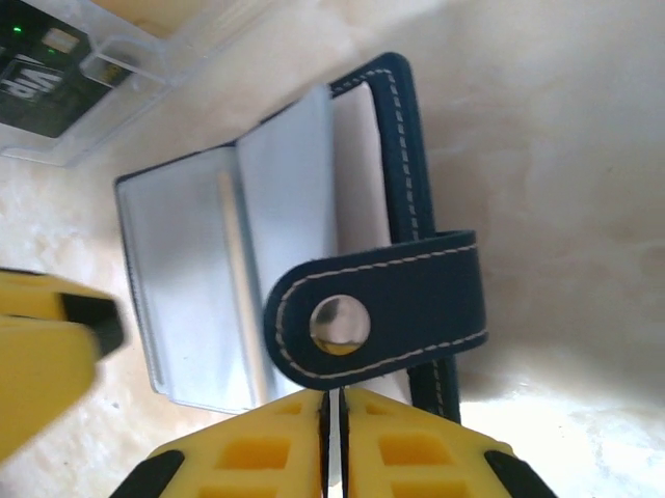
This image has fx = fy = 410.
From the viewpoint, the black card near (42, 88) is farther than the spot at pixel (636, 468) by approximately 79 millimetres.
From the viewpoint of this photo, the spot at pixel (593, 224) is 96 millimetres away.
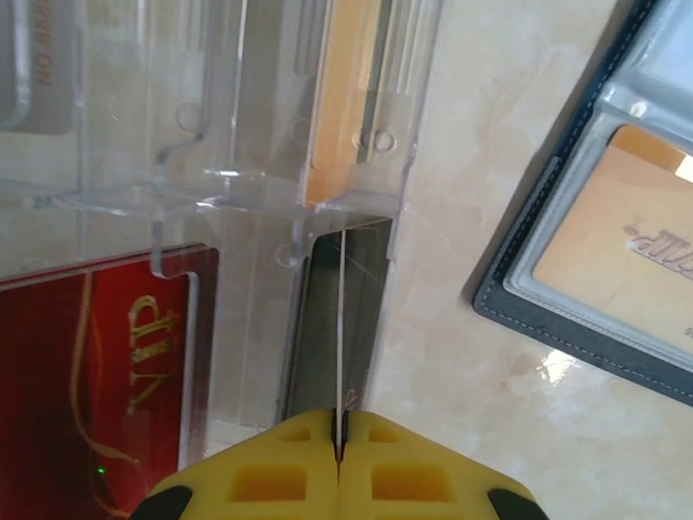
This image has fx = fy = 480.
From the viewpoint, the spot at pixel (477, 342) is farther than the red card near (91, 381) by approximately 78 millimetres.
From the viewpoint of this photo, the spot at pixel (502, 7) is 145 millimetres away.
